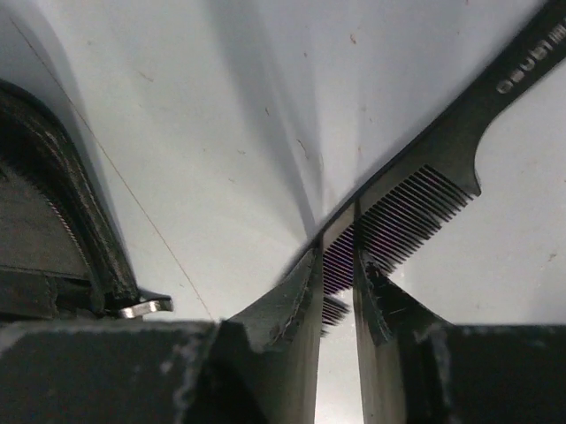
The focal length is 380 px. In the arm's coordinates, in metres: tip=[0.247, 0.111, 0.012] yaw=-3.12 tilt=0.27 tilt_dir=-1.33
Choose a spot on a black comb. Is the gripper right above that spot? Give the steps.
Black comb: at (420, 189)
Going straight down, the gripper lands at: (338, 250)
Error right in the image ≈ 0.029 m
Error up in the image ≈ 0.030 m
Image right, in the arm's axes = (cos(yaw), sin(yaw)) = (cos(-3.12), sin(-3.12)) = (-1.000, -0.022)
Image up, in the arm's axes = (-sin(yaw), cos(yaw)) = (0.022, -1.000)
Move = error right × image right + error up × image up = 0.029 × (-1.000, -0.022) + 0.030 × (0.022, -1.000) = (-0.028, -0.031) m
New position = tip + move = (0.247, 0.111) + (-0.028, -0.031) = (0.219, 0.080) m
Distance to move = √((-0.028)² + (-0.031)²) = 0.042 m
Lined up (within 0.02 m)? 0.042 ≥ 0.02, so no
